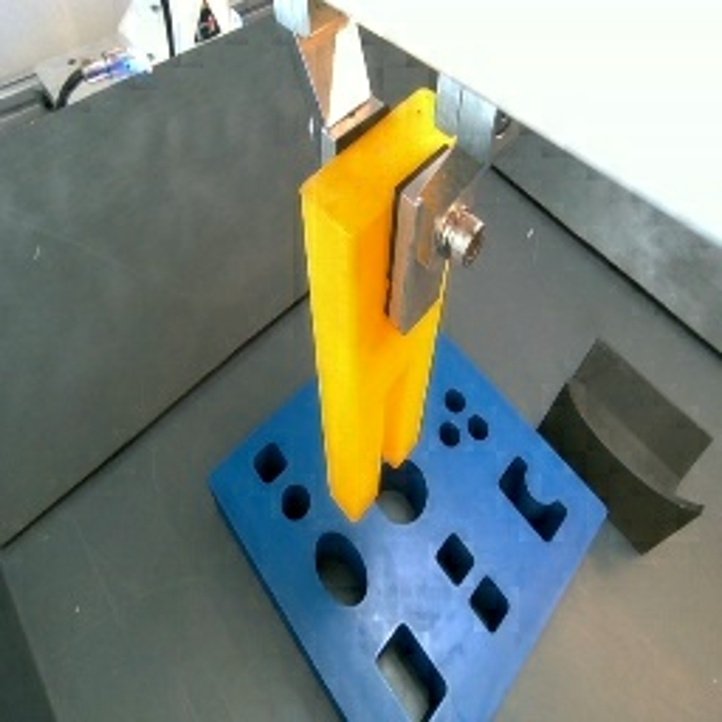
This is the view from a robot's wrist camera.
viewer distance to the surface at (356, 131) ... 13.0 centimeters
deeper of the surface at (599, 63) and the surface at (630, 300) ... the surface at (630, 300)
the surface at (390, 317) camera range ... 13.7 centimeters
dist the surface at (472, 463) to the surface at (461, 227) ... 27.5 centimeters
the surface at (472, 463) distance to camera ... 36.2 centimeters
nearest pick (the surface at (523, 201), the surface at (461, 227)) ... the surface at (461, 227)
